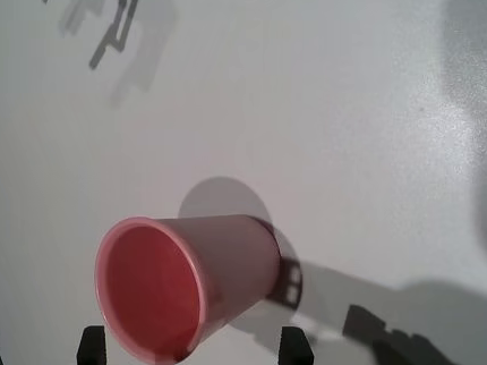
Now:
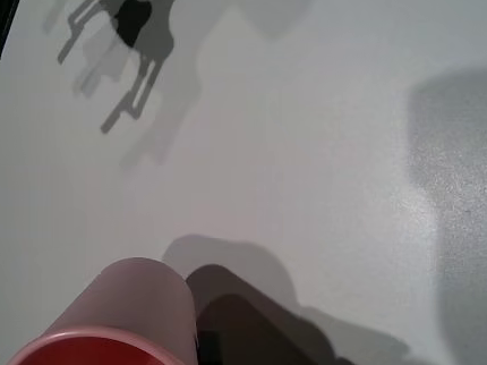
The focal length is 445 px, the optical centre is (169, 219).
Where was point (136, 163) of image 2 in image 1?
[124, 95]
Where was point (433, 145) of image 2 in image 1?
[392, 50]
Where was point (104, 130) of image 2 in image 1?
[91, 66]
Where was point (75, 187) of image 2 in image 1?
[71, 124]
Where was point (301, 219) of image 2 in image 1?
[276, 133]
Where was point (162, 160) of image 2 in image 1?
[147, 89]
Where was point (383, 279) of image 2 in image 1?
[349, 182]
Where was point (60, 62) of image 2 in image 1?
[45, 1]
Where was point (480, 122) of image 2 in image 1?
[435, 23]
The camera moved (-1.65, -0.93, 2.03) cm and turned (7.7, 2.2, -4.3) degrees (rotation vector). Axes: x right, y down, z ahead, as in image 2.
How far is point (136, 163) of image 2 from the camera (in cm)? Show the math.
Match in image 1: (124, 95)
Lens distortion: small
With the camera's turn undone = (124, 95) rotated by (-7.7, -2.2, 4.3) degrees = (115, 154)
Shift in x = 115 - 136 = -21 px
Pixels from centre = 115 - 169 = -54 px
Depth = (focal length · move right - pixels from centre · move ahead) / shift = (445 · (-1.65) - (-54) · 2.03) / (-21) = (-734.25 - (-109.62)) / (-21) = -624.63 / (-21) = 29.7 cm
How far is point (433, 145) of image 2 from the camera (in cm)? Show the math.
Match in image 1: (392, 50)
Lens distortion: small
With the camera's turn undone = (392, 50) rotated by (-7.7, -2.2, 4.3) degrees = (372, 133)
Shift in x = 372 - 433 = -61 px
Pixels from centre = 372 - 169 = 203 px
Depth = (focal length · move right - pixels from centre · move ahead) / shift = (445 · (-1.65) - 203 · 2.03) / (-61) = (-734.25 - 412.09) / (-61) = -1146.34 / (-61) = 18.8 cm
